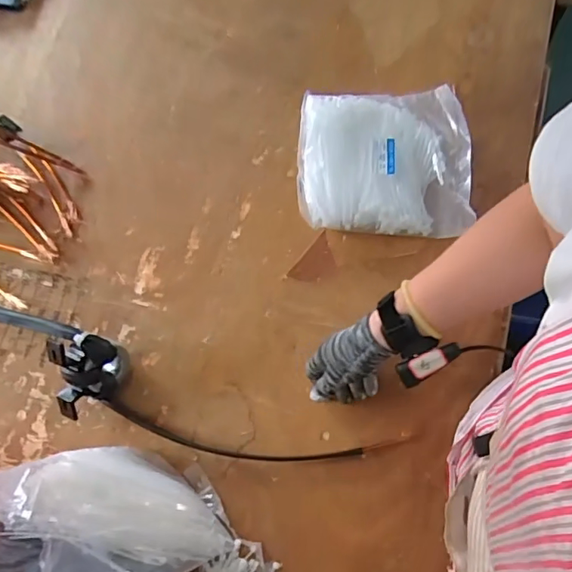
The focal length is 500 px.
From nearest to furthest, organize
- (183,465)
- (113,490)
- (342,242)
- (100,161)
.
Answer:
(113,490) < (183,465) < (342,242) < (100,161)

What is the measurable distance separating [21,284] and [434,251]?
1.825ft

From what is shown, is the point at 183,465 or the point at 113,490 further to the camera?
the point at 183,465

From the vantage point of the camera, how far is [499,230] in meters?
0.432

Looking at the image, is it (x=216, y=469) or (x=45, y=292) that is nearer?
(x=216, y=469)

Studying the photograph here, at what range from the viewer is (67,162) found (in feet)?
2.584

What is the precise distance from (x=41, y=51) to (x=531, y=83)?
0.735m

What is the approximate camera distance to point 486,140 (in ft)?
2.427

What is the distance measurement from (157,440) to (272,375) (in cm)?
16.0

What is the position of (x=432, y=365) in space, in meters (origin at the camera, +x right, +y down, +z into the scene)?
(0.157, 0.086, 0.503)

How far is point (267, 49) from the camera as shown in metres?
0.818

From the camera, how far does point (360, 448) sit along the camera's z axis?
22.61 inches

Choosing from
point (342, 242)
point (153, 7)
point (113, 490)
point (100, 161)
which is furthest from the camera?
point (153, 7)

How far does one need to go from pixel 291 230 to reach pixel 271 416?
0.828 ft

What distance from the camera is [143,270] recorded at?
2.368ft

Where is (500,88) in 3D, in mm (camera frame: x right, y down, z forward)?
(330, -292, 768)

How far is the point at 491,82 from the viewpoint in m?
0.767

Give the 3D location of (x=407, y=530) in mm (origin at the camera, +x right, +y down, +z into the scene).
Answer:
(144, 290, 538)

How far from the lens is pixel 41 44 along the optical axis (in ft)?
2.854

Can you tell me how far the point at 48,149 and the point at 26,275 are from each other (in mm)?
193

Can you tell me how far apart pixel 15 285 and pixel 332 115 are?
1.588 feet

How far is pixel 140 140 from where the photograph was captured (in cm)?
79.6
